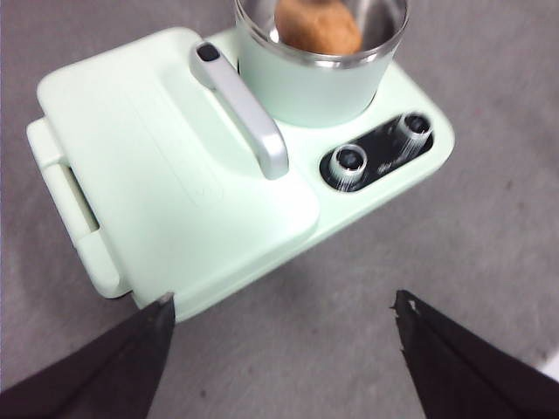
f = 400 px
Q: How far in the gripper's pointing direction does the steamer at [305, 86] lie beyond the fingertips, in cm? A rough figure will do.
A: Roughly 26 centimeters.
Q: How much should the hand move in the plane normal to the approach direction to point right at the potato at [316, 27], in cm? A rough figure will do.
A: Move the gripper 3 centimeters right and 10 centimeters up.
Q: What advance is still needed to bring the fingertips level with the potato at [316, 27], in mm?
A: Roughly 286 millimeters.
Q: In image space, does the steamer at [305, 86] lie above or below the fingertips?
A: The steamer at [305, 86] appears above the fingertips in the photo.
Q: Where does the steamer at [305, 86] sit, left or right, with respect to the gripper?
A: Right.
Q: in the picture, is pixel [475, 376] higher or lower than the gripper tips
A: In the picture, pixel [475, 376] appears lower than the gripper tips.
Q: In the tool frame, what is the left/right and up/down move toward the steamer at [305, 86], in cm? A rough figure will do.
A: It's 2 centimeters right and 5 centimeters up.
